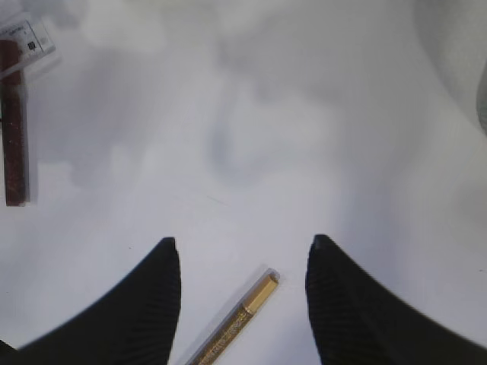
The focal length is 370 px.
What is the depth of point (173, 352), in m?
0.321
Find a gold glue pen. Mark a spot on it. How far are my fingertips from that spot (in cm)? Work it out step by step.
Where the fingertips would meet: pixel (241, 246), depth ≈ 12.1 cm
Gold glue pen: pixel (237, 319), depth ≈ 30.3 cm
Forward = object depth − fingertip depth = 30.3 − 12.1 = 18.2 cm
Right of the fingertips ≈ -0.5 cm
Down from the fingertips ≈ 9.7 cm
Total distance = √(forward² + right² + down²) = √(18.2² + (-0.5)² + 9.7²) = 20.6 cm
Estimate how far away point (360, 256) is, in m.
0.301
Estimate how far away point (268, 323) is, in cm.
31.3
